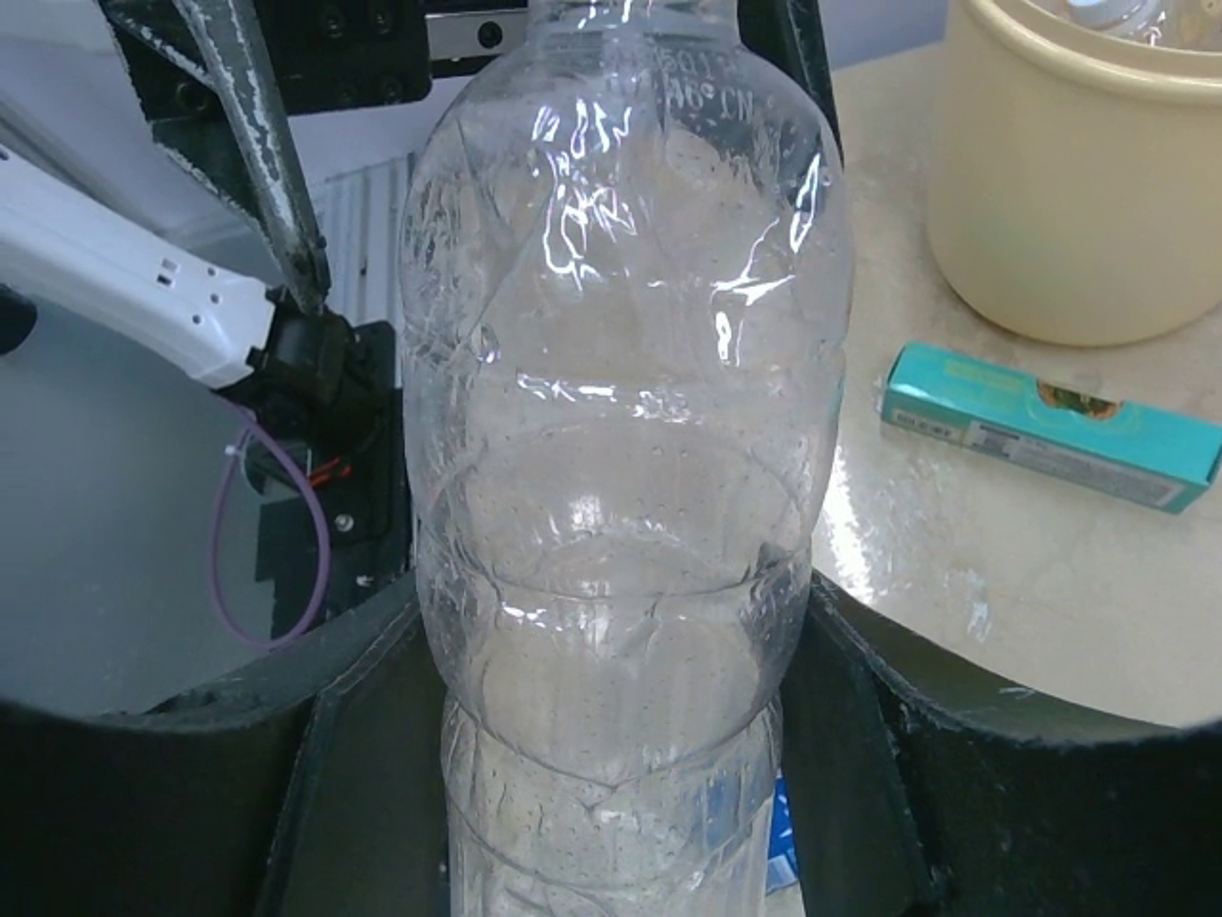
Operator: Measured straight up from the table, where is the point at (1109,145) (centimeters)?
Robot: 19.7 cm
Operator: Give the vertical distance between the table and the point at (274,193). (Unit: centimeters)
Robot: 42.9 cm
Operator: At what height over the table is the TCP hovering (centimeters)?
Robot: 35.9 cm
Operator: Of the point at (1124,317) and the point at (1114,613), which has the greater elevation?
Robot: The point at (1124,317)
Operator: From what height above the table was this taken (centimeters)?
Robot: 50.0 cm
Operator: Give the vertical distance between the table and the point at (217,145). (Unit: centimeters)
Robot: 41.2 cm
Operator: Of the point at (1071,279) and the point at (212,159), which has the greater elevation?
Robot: The point at (212,159)
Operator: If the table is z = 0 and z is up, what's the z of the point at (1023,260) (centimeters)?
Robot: 9.3 cm
